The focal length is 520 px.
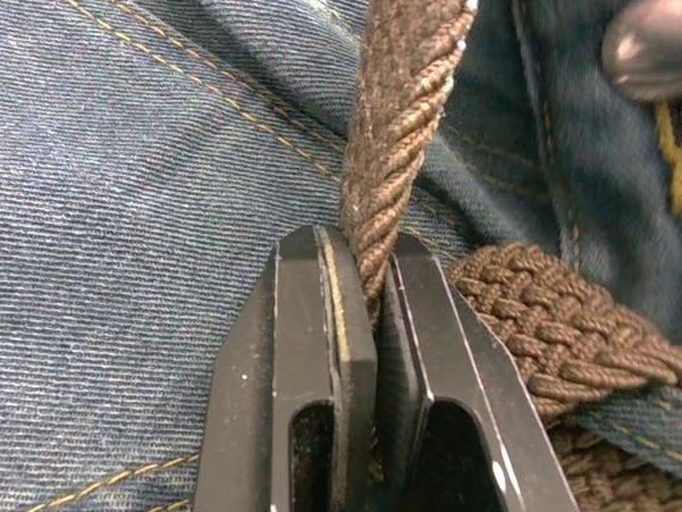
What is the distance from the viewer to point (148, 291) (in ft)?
0.300

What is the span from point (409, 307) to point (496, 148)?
2.26 inches

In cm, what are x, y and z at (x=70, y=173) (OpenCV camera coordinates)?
(-5.0, -1.5, 9.3)

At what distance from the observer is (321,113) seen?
10.7 centimetres

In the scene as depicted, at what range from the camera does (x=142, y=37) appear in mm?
104

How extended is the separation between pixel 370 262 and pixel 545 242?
1.93 inches

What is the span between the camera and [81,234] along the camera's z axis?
90 millimetres

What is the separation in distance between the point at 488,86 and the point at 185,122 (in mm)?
63

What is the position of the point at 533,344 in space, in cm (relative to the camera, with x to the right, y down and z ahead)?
(2.8, 1.3, 7.8)

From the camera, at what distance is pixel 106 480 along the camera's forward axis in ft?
0.265

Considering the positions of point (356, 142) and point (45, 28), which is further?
point (45, 28)

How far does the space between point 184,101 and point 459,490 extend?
0.276ft

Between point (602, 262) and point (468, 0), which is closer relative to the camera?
point (468, 0)

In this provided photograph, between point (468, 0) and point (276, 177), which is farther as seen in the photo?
point (276, 177)

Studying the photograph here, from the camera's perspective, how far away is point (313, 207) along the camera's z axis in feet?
0.347

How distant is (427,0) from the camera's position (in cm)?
6.8

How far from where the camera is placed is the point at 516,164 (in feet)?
0.359

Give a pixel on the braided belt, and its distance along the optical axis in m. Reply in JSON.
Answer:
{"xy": [401, 93], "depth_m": 0.070}

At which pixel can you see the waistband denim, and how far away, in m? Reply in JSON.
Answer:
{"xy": [632, 226], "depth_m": 0.098}
